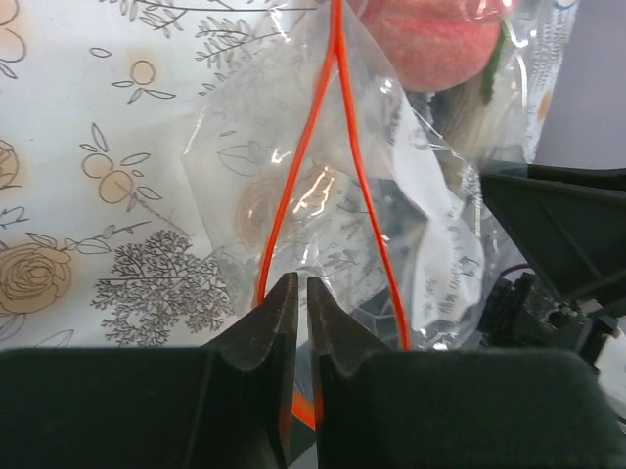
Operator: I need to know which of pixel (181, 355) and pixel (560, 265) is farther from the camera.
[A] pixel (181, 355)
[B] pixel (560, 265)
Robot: [B] pixel (560, 265)
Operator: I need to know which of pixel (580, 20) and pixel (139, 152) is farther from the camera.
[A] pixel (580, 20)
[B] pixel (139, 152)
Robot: [A] pixel (580, 20)
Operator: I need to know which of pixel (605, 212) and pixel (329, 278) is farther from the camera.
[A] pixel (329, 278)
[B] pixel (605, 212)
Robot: [A] pixel (329, 278)
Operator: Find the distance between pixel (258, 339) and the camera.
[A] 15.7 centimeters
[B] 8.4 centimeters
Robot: [B] 8.4 centimeters
